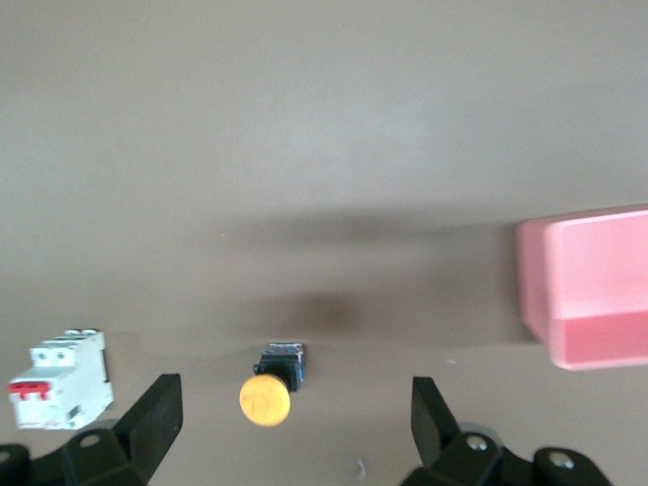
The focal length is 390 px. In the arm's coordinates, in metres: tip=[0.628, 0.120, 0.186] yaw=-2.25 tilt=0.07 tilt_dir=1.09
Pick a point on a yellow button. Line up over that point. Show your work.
Yellow button: at (264, 399)
Spot straight below the gripper: (327, 283)
Gap right in the image ~ -0.041 m
Gap up in the image ~ -0.067 m
Image right, in the arm's axes = (cos(yaw), sin(yaw)) = (cos(-2.25), sin(-2.25)) = (-0.628, -0.778)
Image up, in the arm's axes = (-sin(yaw), cos(yaw)) = (0.778, -0.628)
Move = gap right * image right + gap up * image up = -0.041 * (-0.628, -0.778) + (-0.067) * (0.778, -0.628) = (-0.026, 0.074) m
New position = tip + move = (0.628, 0.120) + (-0.026, 0.074) = (0.602, 0.194) m
Length of the move = sqrt((-0.026)**2 + 0.074**2) = 0.078 m
Already lined up (within 0.02 m)? 0.078 >= 0.02, so no
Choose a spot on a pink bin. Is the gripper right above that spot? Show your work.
Pink bin: at (583, 262)
Spot straight below the gripper: (327, 283)
Gap right in the image ~ 0.222 m
Gap up in the image ~ 0.020 m
Image right, in the arm's axes = (cos(yaw), sin(yaw)) = (cos(-2.25), sin(-2.25)) = (-0.628, -0.778)
Image up, in the arm's axes = (-sin(yaw), cos(yaw)) = (0.778, -0.628)
Move = gap right * image right + gap up * image up = 0.222 * (-0.628, -0.778) + 0.020 * (0.778, -0.628) = (-0.124, -0.185) m
New position = tip + move = (0.628, 0.120) + (-0.124, -0.185) = (0.504, -0.065) m
Length of the move = sqrt((-0.124)**2 + (-0.185)**2) = 0.223 m
Lined up (within 0.02 m)? 0.223 >= 0.02, so no
